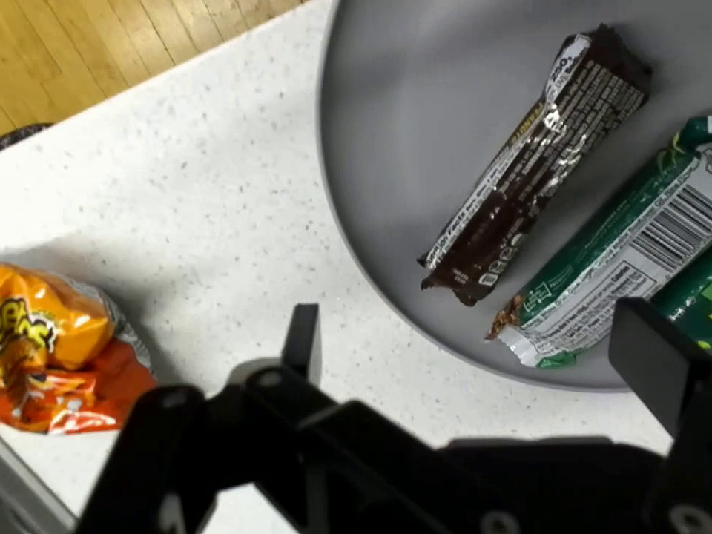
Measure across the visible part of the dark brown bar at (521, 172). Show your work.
Physical span ≈ 12.3 cm
Edges: (429, 288), (625, 45)
Span in the image = √((625 - 429)² + (288 - 45)²) = 312 px
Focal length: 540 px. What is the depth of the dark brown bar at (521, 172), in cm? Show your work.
Depth = focal length × physical span / span in the image = 540 × 12.3 / 312 = 21.3 cm
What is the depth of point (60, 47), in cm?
111.5
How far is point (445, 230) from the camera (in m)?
0.236
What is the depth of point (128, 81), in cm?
113.5
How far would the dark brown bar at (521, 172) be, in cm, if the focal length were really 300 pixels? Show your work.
Depth = focal length × physical span / span in the image = 300 × 12.3 / 312 = 11.8 cm
